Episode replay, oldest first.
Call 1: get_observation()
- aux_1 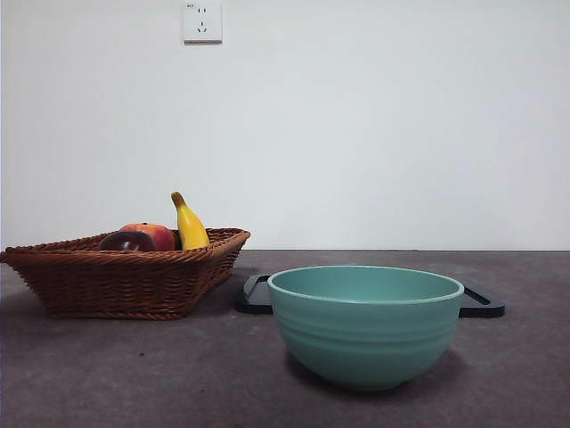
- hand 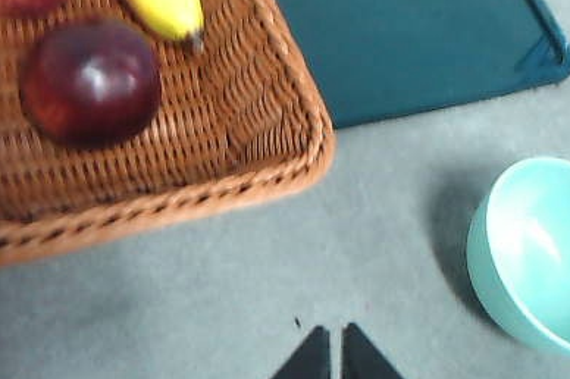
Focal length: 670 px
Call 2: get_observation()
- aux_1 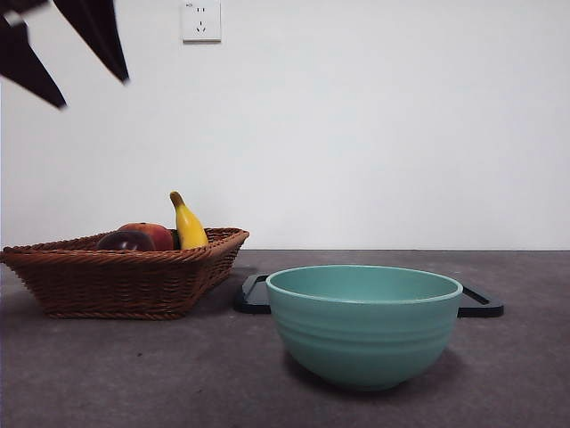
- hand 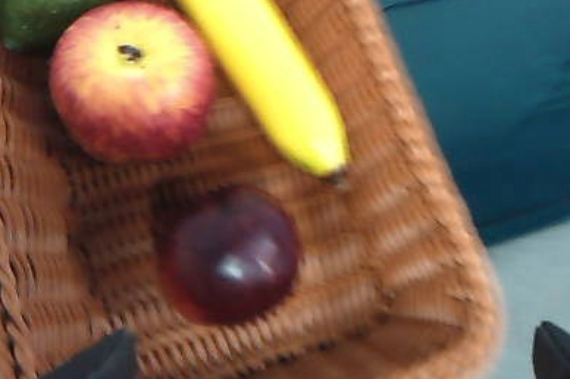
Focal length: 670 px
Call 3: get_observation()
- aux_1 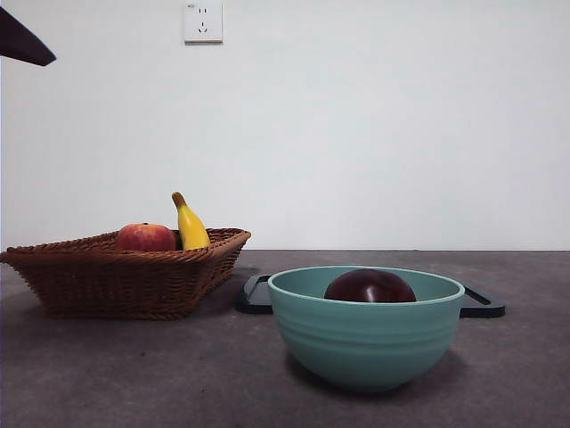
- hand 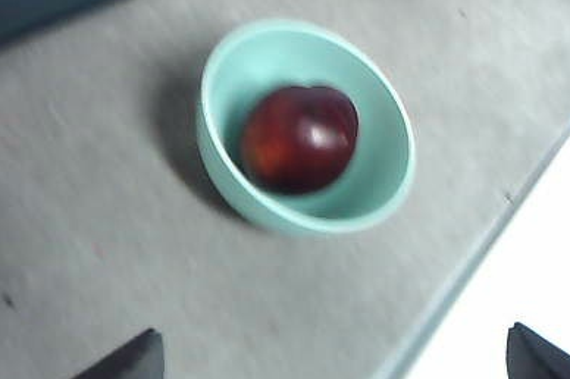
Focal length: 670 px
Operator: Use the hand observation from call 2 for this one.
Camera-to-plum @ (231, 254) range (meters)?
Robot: The plum @ (231, 254) sits about 0.26 m away.
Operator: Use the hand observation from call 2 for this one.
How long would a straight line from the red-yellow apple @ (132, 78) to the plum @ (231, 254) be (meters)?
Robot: The distance is about 0.08 m.
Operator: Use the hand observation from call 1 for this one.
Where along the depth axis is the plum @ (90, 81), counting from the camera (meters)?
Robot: Depth: 0.29 m.
